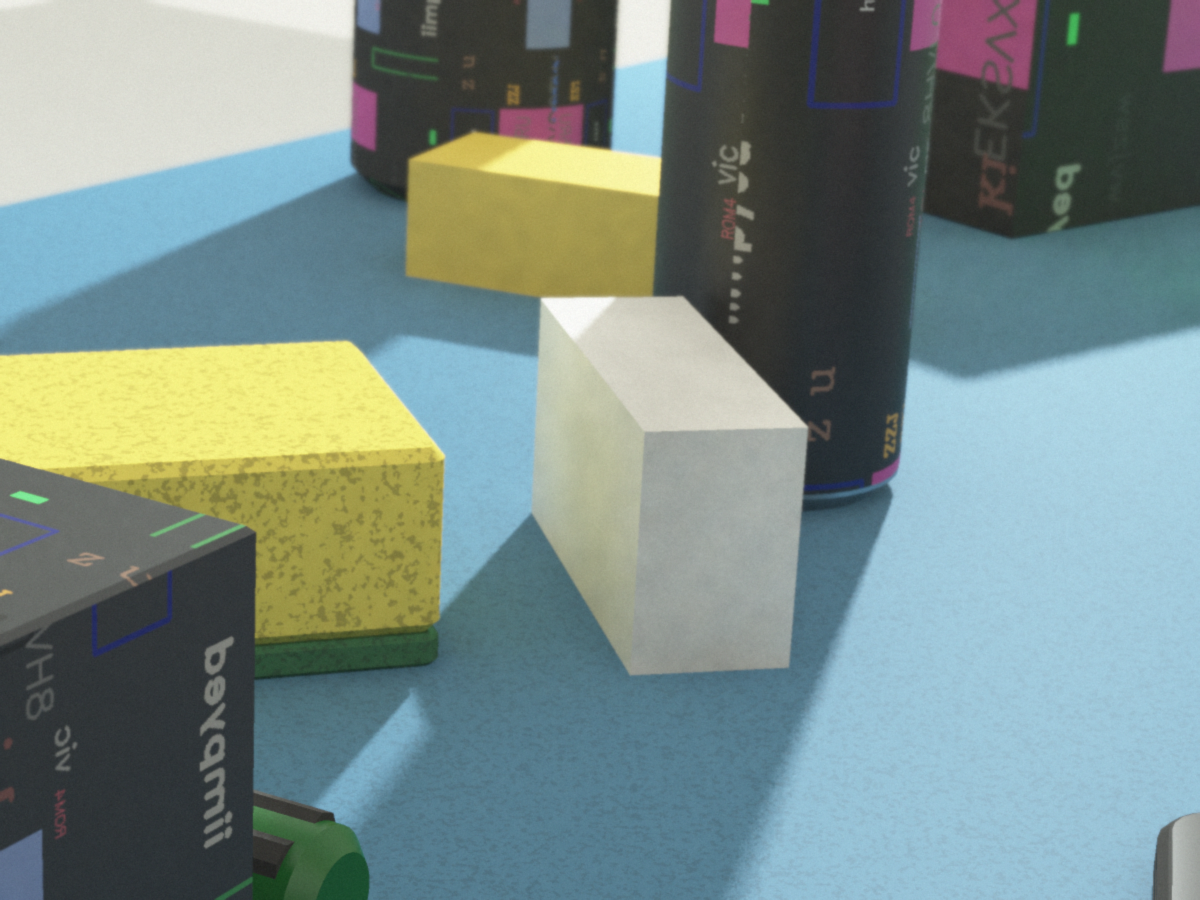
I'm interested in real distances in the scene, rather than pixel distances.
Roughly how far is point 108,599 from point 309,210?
0.48 metres

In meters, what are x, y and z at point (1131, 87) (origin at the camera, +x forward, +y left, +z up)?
(0.783, -0.153, 0.104)

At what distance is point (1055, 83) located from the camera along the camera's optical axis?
0.76 meters

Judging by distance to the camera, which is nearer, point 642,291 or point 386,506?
point 386,506

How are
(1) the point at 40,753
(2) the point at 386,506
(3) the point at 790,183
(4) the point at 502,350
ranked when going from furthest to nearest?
(4) the point at 502,350 → (3) the point at 790,183 → (2) the point at 386,506 → (1) the point at 40,753

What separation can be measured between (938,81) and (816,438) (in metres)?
0.27

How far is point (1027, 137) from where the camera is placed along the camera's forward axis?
760 mm

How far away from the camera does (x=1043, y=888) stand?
39.6 centimetres

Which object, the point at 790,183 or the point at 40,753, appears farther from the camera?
the point at 790,183

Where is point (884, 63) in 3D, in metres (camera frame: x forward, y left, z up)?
(0.515, -0.054, 0.073)

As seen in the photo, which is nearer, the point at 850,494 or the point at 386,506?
the point at 386,506

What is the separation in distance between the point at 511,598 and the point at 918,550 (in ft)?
0.28

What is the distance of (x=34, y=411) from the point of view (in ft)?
1.50

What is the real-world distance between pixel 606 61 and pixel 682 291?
0.25 meters

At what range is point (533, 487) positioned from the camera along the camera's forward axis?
0.53 metres

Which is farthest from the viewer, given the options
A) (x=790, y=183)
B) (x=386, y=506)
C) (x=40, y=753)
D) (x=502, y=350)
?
(x=502, y=350)

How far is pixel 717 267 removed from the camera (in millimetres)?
528

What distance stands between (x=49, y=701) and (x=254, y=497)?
161mm

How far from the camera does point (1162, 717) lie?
0.46 metres

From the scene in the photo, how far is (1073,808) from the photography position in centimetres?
42.2

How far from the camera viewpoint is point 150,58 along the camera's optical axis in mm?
5816

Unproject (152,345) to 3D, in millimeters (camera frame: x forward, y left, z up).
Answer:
(630, 104, 24)

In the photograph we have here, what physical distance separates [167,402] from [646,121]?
0.45 metres
